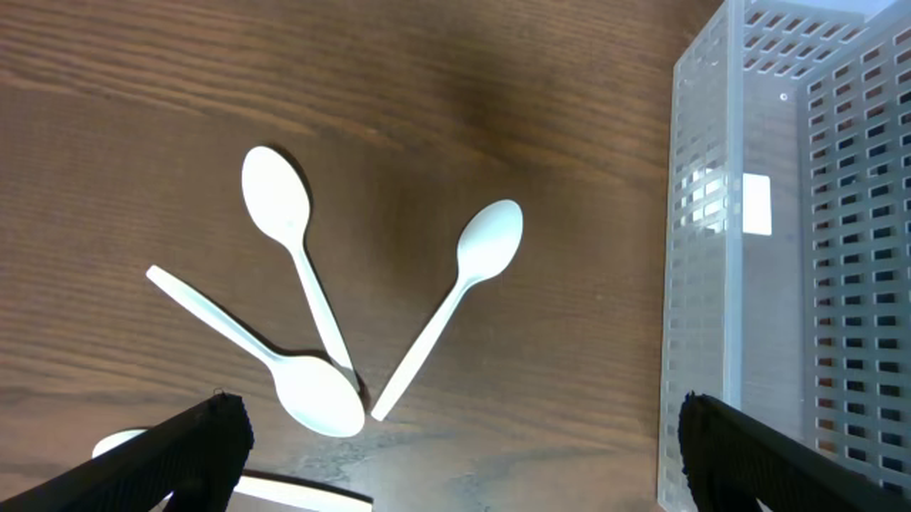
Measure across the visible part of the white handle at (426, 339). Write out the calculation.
Real span ≈ 10.3 cm
Edges: (375, 417), (465, 283)
Span in the image = √((465 − 375)² + (417 − 283)²) = 161 px
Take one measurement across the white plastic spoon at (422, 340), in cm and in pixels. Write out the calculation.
Real span ≈ 16.8 cm
Edges: (373, 415), (514, 203)
Span in the image = √((514 − 373)² + (415 − 203)²) = 255 px
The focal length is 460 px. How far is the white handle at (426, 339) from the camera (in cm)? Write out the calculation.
Distance from the camera = focal length × real span / span in the image = 460 × 10.3 / 161 = 29.4 cm
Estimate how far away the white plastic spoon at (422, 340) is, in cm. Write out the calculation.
Distance from the camera = focal length × real span / span in the image = 460 × 16.8 / 255 = 30.3 cm
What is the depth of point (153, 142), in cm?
30.6
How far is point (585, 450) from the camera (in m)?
0.301
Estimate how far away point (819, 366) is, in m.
0.313
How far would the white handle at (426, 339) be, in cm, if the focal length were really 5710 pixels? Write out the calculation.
Distance from the camera = focal length × real span / span in the image = 5710 × 10.3 / 161 = 365.3 cm
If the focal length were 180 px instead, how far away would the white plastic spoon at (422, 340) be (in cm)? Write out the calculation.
Distance from the camera = focal length × real span / span in the image = 180 × 16.8 / 255 = 11.9 cm
